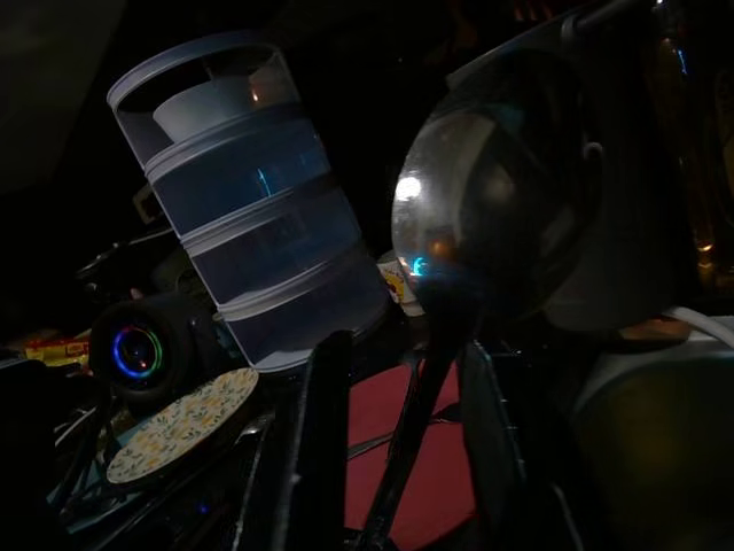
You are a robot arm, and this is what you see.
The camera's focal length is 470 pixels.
> Judging from the image, how far is the point at x=467, y=268 from the point at x=385, y=381 (meters)? No need to be exact. Format: JSON
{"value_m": 0.34}
> Judging from the image, how far is the point at x=179, y=121 from the point at x=648, y=47 (meters)? No need to be exact. Format: JSON
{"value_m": 0.49}
> Judging from the image, how far is the point at x=606, y=421 from the point at x=351, y=214 (meters)? No need to be exact. Format: JSON
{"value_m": 0.40}
> depth from camera for the point at x=179, y=121
[meters] No need to be exact. Format: JSON
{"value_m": 0.56}
> Find the distance between the point at x=467, y=268 and the camera. [meters] No need to be exact. Format: JSON
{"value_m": 0.11}
> distance from camera to the point at x=351, y=214 (meters)? No need to be exact. Format: JSON
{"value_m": 0.63}
